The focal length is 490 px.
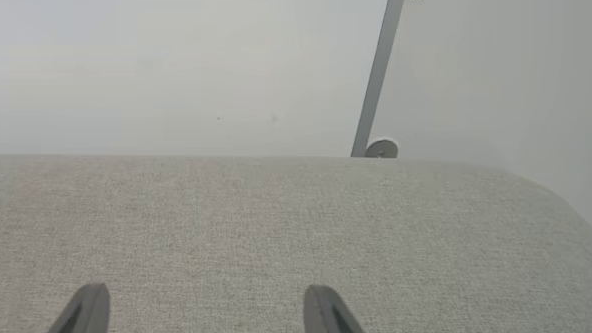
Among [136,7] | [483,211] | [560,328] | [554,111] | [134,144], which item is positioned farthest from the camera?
[554,111]

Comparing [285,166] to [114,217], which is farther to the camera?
[285,166]

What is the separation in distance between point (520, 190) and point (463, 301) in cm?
17.3

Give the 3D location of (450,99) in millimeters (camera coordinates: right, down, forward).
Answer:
(194, -84, 700)

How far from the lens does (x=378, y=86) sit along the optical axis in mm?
630

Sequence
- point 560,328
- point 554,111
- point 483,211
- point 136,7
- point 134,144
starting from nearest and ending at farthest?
point 560,328, point 483,211, point 136,7, point 134,144, point 554,111

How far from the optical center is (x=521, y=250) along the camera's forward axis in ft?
1.192

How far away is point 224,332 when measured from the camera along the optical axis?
0.252 meters

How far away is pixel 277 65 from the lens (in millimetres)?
555

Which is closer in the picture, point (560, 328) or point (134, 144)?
point (560, 328)

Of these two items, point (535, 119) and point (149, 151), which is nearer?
point (149, 151)

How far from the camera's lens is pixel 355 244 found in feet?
1.095

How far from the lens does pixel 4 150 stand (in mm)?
542

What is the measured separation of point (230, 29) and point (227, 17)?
0.012 metres

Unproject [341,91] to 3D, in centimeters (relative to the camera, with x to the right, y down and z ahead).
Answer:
(4.8, -8.2, 58.7)

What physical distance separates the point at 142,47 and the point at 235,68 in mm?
102

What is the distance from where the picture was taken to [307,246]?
32.3 centimetres

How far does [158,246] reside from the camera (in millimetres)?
297

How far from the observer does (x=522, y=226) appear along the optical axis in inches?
15.48

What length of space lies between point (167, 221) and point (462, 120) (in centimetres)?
50.9

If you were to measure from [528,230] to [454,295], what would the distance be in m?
0.111

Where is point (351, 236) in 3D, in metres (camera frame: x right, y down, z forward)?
(0.036, 0.047, 0.341)

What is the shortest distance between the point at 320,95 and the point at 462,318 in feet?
1.116
